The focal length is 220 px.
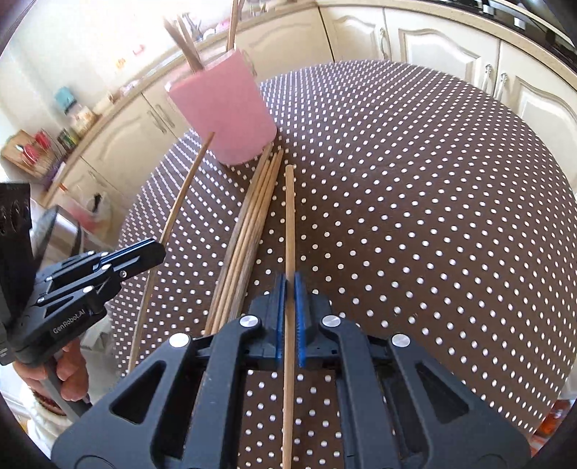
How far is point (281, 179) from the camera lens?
19.1 centimetres

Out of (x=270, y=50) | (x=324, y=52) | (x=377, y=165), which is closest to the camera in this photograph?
(x=377, y=165)

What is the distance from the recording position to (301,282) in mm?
112

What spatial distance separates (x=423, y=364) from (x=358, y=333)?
2.6 centimetres

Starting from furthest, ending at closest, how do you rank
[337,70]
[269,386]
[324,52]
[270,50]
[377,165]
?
1. [324,52]
2. [270,50]
3. [337,70]
4. [377,165]
5. [269,386]

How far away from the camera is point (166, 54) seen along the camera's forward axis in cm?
87.1

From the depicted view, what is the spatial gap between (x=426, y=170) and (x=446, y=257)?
7.3cm

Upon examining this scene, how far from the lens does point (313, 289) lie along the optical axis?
139 mm

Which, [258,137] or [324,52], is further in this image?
[324,52]

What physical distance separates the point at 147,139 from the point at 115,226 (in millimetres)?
584

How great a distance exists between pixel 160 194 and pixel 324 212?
0.212 meters

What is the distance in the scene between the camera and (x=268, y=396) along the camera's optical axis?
114 millimetres

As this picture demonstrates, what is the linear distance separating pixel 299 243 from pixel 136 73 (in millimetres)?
1541

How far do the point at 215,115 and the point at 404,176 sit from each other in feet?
0.552

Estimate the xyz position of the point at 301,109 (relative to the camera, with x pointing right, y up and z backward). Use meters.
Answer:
(0.016, 0.148, -0.236)

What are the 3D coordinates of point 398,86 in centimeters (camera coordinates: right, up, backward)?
(13.8, 18.3, -20.8)

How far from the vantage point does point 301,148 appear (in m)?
0.201

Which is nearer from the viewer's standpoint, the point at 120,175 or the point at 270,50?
the point at 270,50

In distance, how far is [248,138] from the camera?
0.202 metres

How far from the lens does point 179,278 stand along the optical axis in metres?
0.177

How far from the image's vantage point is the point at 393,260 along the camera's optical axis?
131 mm

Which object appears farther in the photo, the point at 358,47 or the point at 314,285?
the point at 358,47

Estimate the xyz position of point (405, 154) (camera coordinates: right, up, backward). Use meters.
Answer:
(0.099, 0.066, -0.161)
